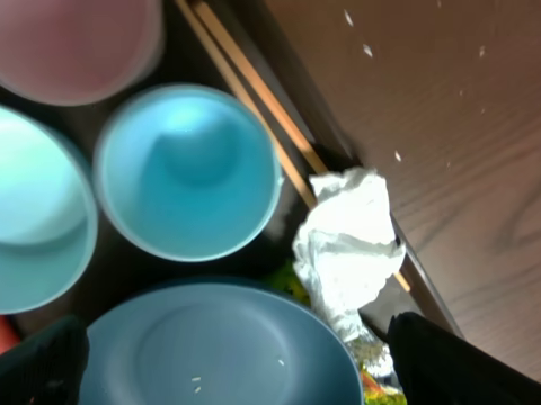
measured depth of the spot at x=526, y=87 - 253 millimeters
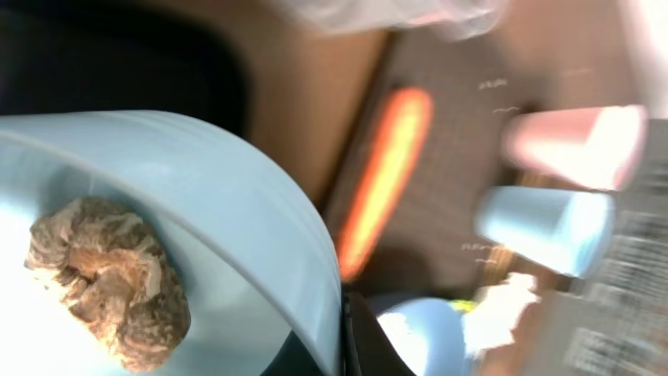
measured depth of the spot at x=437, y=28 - 264 millimeters
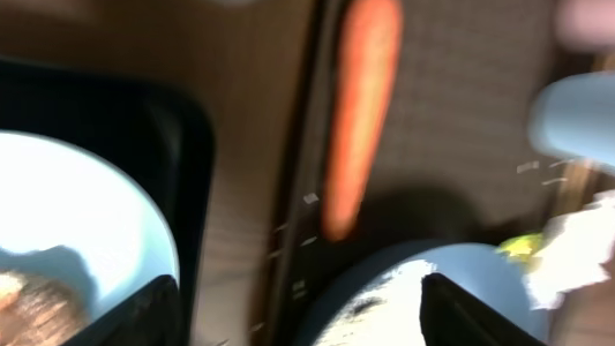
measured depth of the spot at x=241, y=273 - 221 millimeters
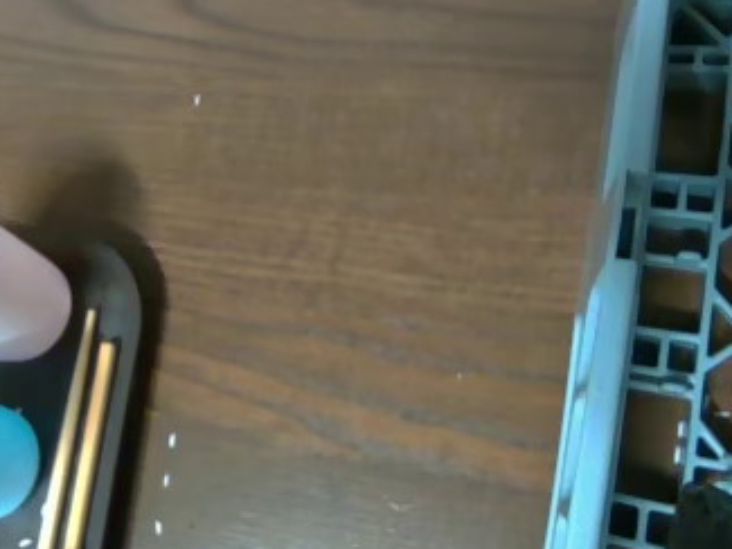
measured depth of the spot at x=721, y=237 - 304 millimeters
